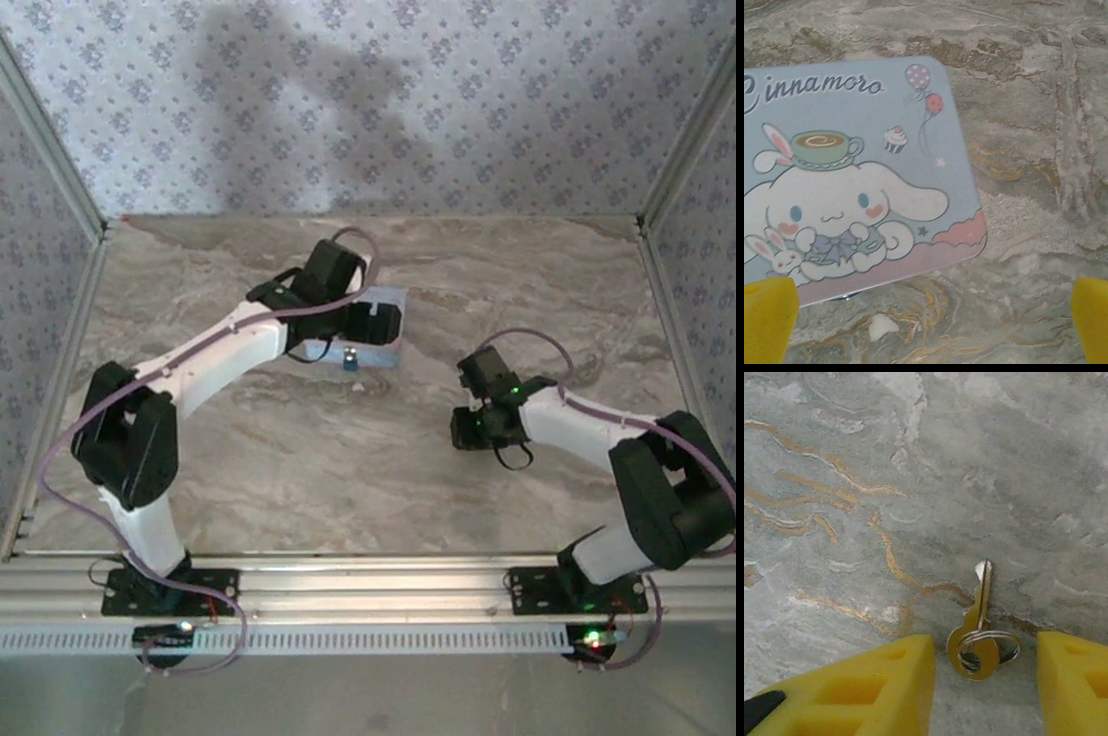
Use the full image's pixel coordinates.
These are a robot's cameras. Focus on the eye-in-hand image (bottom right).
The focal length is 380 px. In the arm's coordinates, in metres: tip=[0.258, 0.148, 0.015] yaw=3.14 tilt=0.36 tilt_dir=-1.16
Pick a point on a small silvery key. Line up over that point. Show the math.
Small silvery key: at (979, 615)
Where the gripper would land: (986, 650)
Offset right in the picture: about -0.002 m
Offset up in the picture: about 0.009 m
Picture right, in the arm's axes = (cos(yaw), sin(yaw)) = (cos(3.14), sin(3.14)) = (-1.000, 0.002)
Picture up, in the arm's axes = (-sin(yaw), cos(yaw)) = (-0.002, -1.000)
Move = offset right * picture right + offset up * picture up = -0.002 * (-1.000, 0.002) + 0.009 * (-0.002, -1.000) = (0.002, -0.009) m
Target = tip + move = (0.258, 0.148) + (0.002, -0.009) = (0.260, 0.139) m
Distance to move = sqrt(0.002^2 + (-0.009)^2) = 0.009 m
Already lined up (within 0.02 m)? 0.009 < 0.02, so yes
